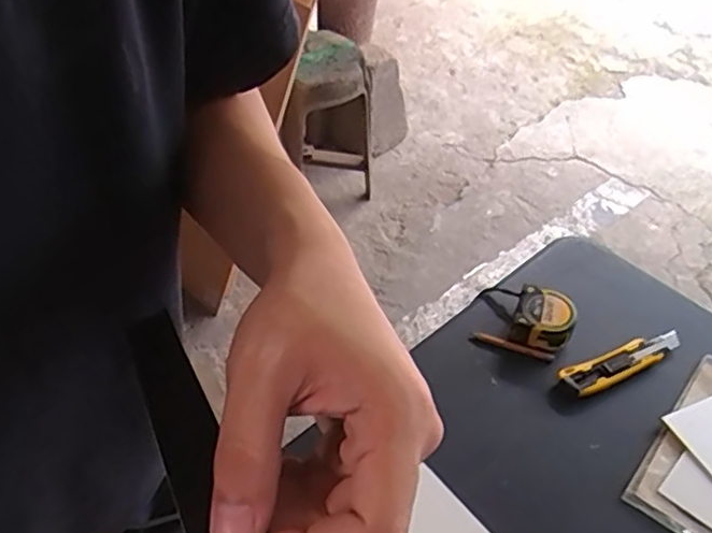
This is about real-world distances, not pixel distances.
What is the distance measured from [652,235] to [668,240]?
4.6 centimetres

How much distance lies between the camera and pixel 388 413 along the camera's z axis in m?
0.216

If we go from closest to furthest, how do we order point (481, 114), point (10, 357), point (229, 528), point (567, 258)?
point (229, 528) → point (10, 357) → point (567, 258) → point (481, 114)

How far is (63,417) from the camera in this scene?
370mm

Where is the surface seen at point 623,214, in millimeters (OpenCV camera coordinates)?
(827, -161, 2100)

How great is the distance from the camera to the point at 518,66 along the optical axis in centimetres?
278.3

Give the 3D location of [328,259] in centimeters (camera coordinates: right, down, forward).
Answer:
(-1.1, -0.3, 27.0)

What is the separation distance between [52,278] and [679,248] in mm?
2024

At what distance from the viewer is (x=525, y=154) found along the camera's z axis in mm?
2316

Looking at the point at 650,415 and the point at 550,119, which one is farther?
the point at 550,119

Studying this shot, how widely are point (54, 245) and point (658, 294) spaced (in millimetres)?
723

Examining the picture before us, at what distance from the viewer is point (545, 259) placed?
86.7cm

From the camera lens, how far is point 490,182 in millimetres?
2178

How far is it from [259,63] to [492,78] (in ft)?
8.177

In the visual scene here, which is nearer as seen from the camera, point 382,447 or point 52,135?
point 382,447

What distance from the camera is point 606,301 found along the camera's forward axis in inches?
32.55

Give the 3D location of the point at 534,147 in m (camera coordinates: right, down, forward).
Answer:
(0.626, -0.418, 2.384)

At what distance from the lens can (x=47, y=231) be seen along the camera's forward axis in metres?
0.292

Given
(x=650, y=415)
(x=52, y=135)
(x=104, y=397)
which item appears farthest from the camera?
(x=650, y=415)

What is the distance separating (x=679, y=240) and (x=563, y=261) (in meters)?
1.355

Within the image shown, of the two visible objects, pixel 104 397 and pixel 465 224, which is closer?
pixel 104 397

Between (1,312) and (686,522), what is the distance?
2.008 ft

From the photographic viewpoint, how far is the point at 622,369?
2.418 feet
